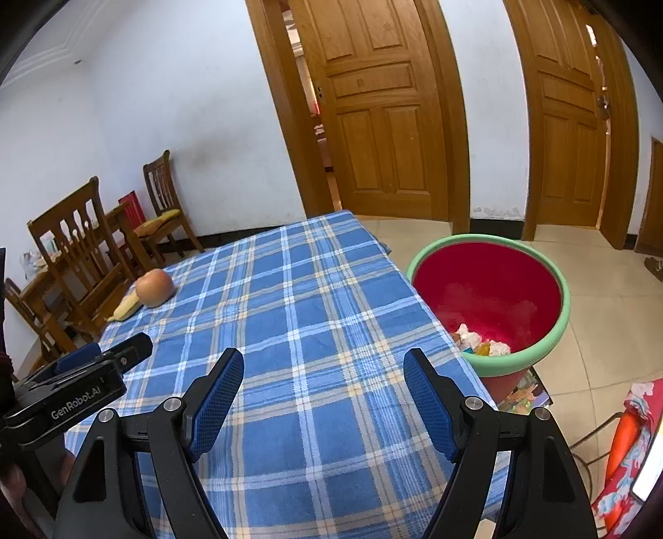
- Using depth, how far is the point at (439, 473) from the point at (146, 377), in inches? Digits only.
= 13.6
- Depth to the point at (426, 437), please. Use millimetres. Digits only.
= 160
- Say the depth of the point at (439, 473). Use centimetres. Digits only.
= 13.3
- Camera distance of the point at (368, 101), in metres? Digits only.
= 1.245
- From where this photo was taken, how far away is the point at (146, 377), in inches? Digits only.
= 10.4
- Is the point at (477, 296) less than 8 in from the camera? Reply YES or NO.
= NO
